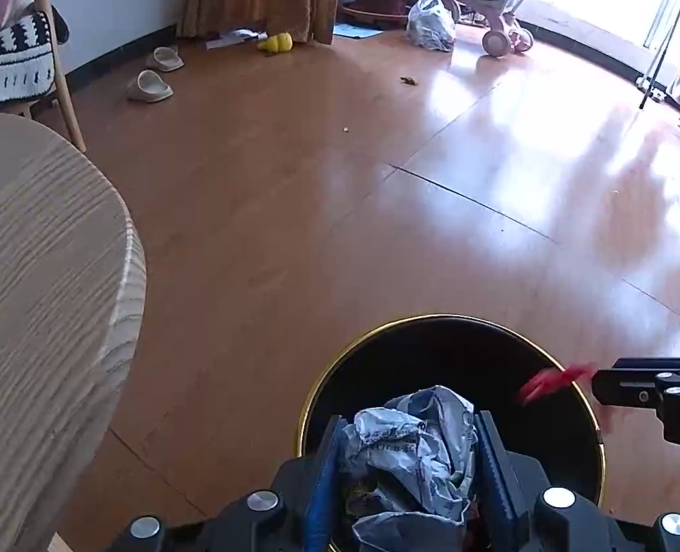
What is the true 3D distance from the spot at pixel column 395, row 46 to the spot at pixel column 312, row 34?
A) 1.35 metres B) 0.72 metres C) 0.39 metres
C
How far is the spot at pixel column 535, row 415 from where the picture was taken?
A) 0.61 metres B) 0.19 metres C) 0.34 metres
C
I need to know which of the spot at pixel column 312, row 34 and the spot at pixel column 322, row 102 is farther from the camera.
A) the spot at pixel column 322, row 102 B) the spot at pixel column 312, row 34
B
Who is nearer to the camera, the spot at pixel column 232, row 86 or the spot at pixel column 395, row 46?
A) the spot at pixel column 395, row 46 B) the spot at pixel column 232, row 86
B
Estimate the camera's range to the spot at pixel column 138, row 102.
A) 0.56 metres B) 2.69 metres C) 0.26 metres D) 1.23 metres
D
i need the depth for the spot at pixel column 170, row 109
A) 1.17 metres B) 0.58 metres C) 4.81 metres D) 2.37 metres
A
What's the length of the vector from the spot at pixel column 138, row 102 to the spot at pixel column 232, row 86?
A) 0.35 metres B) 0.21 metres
A
